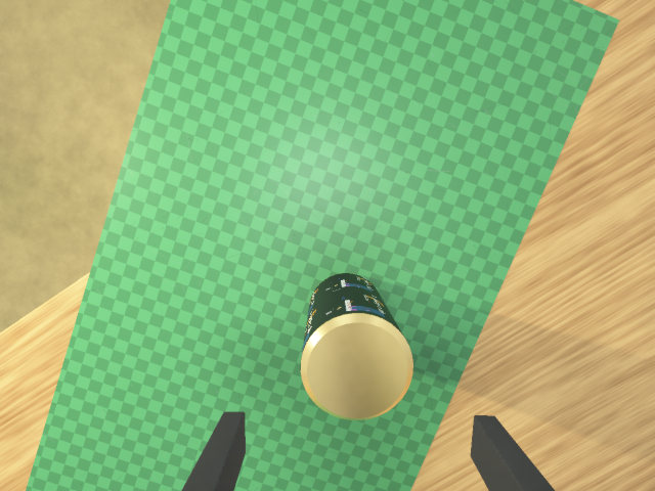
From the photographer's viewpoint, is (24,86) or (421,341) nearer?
(421,341)

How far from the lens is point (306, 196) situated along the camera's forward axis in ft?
1.017

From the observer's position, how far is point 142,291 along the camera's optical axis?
32.0 centimetres

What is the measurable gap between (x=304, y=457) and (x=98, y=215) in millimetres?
1067

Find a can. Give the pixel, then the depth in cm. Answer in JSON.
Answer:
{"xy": [353, 350], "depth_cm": 20.0}

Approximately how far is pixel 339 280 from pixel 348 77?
172mm

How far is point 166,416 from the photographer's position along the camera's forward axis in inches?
13.20

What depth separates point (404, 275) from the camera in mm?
319

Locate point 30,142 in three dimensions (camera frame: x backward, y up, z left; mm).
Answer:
(-1069, 312, 902)

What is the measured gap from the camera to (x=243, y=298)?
32.1cm

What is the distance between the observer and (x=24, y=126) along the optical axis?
1.063 m

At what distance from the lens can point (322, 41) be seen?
29.4 centimetres

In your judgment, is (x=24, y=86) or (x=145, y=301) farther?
(x=24, y=86)

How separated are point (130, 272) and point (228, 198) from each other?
0.112m

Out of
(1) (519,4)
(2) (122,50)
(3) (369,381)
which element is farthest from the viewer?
(2) (122,50)

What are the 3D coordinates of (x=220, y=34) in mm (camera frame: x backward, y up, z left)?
(-293, 176, 89)

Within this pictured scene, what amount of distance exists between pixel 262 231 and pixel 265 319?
0.081m

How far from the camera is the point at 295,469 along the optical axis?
0.343 m
